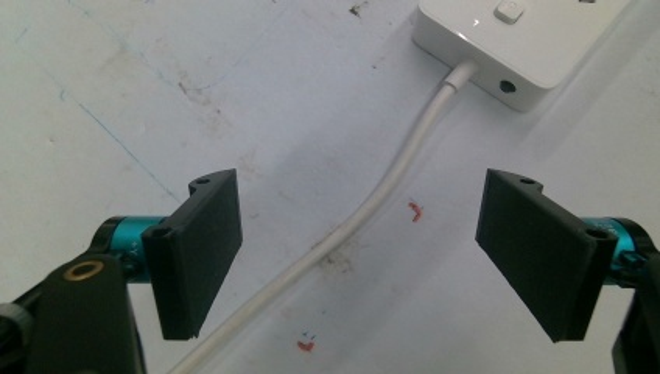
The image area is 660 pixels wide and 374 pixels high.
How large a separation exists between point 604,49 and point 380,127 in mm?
137

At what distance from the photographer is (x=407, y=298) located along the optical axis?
7.14 inches

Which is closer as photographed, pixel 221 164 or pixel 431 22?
pixel 431 22

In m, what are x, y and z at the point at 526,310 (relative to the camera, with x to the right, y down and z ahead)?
(0.102, 0.064, 0.172)

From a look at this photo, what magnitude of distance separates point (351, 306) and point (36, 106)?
261 mm

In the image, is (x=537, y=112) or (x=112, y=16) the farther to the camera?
(x=112, y=16)

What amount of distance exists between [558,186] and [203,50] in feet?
0.776

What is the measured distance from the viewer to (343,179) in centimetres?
19.9

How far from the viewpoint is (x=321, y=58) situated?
8.57 inches

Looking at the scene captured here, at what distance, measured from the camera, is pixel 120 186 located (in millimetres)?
219

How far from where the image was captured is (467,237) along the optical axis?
183mm

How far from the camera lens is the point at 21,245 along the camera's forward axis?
22.2 centimetres

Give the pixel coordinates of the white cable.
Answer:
(365, 215)

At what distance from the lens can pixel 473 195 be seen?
187 millimetres

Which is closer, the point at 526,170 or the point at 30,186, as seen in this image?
the point at 526,170

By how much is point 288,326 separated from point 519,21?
20.4 cm

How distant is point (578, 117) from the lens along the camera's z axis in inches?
7.40

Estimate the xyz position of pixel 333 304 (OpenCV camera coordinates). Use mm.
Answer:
(3, 65, 186)
